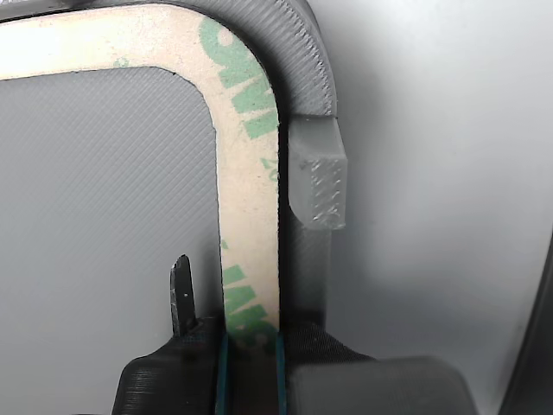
Based on this photo, what's the distance between point column 359, row 144 and point column 458, row 262? (in cm)
5.0
How far is point column 311, row 145 from me, looking through this camera? (in cm)
9.6
Estimate how far from the lens point column 447, row 119 is. (in cm)
15.6
How far is it from point column 408, row 189 over to point column 447, row 119? (in cm)
2.3
Give me the range from the camera to point column 408, row 189. (in cm)
16.6
